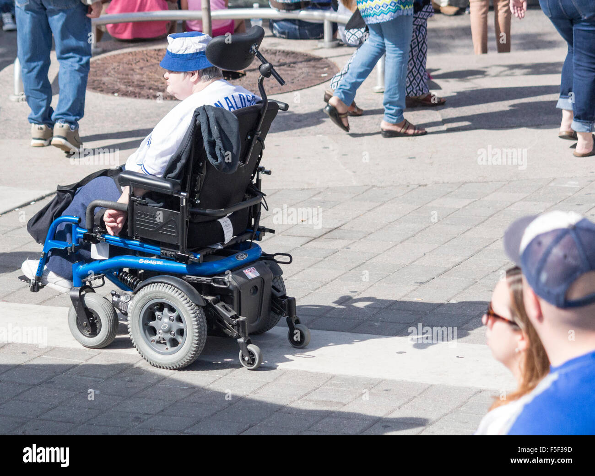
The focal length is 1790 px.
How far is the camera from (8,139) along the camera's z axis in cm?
1680

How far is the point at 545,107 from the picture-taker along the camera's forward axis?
57.8ft

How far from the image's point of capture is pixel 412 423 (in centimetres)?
727

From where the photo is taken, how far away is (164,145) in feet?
26.9

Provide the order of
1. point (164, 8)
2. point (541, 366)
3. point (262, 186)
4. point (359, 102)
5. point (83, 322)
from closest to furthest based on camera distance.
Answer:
point (541, 366) → point (83, 322) → point (262, 186) → point (359, 102) → point (164, 8)

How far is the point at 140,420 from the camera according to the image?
24.4 feet

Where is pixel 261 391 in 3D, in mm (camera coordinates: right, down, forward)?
(-162, 684, 7937)

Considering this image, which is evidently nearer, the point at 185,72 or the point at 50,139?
the point at 185,72

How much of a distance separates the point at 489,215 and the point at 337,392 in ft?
15.5

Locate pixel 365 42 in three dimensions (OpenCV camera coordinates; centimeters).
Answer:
(60, -174, 1584)

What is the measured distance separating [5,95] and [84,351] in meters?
11.0

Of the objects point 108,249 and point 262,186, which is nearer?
point 108,249

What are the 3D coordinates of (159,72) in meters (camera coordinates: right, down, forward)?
(-1.64, -1.97, 21.17)

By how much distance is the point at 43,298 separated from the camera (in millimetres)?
10445

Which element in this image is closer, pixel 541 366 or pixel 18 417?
pixel 541 366

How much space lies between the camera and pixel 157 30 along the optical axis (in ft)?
79.0

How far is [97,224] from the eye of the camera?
28.8 ft

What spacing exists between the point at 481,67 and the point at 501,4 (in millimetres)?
1300

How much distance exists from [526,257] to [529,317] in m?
0.20

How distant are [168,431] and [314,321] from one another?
2438 millimetres

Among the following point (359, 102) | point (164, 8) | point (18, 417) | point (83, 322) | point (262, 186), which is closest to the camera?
point (18, 417)
